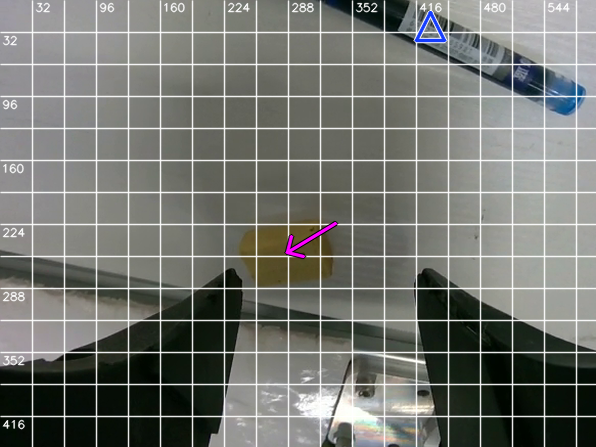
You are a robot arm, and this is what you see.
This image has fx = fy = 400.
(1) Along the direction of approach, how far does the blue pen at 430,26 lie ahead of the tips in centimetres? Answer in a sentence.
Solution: I'd say 3 cm.
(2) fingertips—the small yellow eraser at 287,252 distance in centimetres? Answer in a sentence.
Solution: The gap is 2 cm.
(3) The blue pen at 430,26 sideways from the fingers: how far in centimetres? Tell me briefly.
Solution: About 3 cm right, I think.
